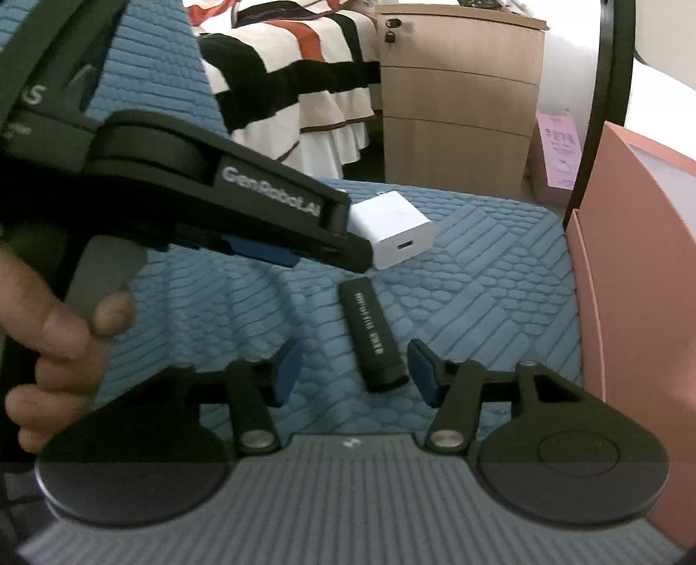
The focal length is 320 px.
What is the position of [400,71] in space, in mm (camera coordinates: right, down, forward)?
(112, -499, 684)

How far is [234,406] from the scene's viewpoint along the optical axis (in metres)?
0.07

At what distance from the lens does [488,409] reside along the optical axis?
0.498ft

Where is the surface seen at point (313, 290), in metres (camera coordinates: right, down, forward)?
(-0.030, 0.014, 0.230)

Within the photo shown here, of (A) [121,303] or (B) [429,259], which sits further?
(B) [429,259]

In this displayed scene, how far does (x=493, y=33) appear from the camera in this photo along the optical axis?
1.740 feet

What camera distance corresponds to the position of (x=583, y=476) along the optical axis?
3.8cm

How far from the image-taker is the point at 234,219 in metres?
0.09

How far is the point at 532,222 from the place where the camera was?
0.26 meters

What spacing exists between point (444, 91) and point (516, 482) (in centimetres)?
83.2

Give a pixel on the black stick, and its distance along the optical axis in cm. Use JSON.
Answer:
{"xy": [373, 337], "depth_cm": 19.0}

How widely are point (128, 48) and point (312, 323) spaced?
0.31 metres

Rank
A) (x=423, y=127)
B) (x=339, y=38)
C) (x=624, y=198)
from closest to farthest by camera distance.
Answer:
1. (x=624, y=198)
2. (x=339, y=38)
3. (x=423, y=127)

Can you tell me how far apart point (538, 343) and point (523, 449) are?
155 mm

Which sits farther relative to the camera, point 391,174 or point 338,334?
point 391,174

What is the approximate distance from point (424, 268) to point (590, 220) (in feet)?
0.46

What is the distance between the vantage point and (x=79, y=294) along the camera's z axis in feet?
0.28

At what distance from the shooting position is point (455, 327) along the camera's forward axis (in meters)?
0.20

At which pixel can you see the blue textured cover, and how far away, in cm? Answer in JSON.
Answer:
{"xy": [478, 278], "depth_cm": 22.1}
